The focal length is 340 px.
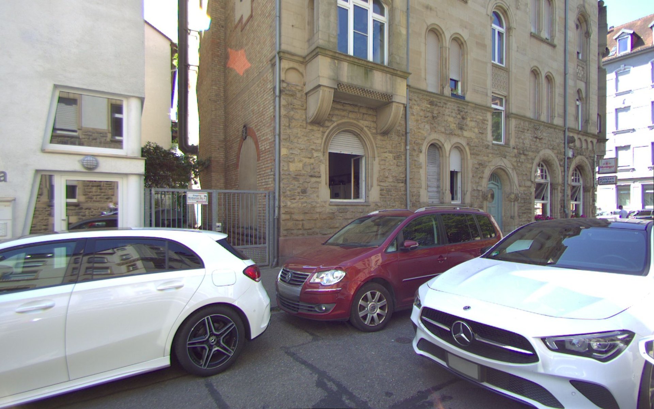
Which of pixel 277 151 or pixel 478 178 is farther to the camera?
pixel 478 178

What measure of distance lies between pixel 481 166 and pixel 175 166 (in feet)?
39.1

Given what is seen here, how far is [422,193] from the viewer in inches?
452

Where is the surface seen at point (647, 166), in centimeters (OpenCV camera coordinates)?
(2911, -351, 3067)

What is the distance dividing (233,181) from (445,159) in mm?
7644

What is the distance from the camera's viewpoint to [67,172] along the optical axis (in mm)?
6446

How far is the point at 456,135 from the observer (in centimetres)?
1243

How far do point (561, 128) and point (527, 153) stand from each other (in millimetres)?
3323

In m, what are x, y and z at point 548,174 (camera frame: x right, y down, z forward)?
(10.73, -1.52, 16.44)

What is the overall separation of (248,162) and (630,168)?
3754 cm

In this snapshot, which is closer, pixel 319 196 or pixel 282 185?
pixel 282 185

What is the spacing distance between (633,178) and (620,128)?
476 cm

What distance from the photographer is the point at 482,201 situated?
13351mm

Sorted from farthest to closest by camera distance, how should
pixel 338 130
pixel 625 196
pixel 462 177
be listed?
pixel 625 196 → pixel 462 177 → pixel 338 130

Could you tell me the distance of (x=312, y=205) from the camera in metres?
9.22

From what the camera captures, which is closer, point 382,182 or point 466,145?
point 382,182

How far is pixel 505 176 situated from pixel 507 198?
893 mm

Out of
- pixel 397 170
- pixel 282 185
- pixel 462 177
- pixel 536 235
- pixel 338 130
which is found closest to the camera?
pixel 536 235

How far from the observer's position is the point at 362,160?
1040 cm

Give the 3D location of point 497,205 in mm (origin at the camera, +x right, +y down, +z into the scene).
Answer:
(7293, -84, 14558)

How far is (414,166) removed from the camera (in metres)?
11.3

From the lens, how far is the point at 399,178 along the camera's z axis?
35.8 feet

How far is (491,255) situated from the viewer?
3693mm
